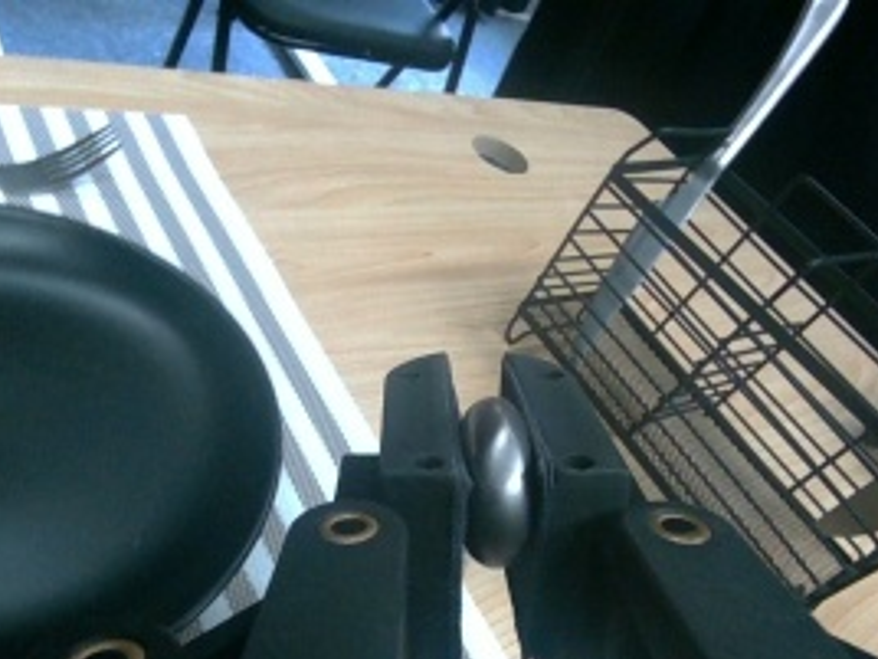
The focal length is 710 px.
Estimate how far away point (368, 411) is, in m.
0.343
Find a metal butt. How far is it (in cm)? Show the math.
Position in the image: (499, 480)
Edge pixels: (496, 398), (501, 565)
Apparent span = √((501 - 496)² + (565 - 398)²) = 167 px
Actual span ≈ 2.1 cm
Distance from the camera = focal length × actual span / apparent span = 710 × 2.1 / 167 = 8.9 cm
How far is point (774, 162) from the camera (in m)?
1.424
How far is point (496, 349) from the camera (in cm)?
41.1
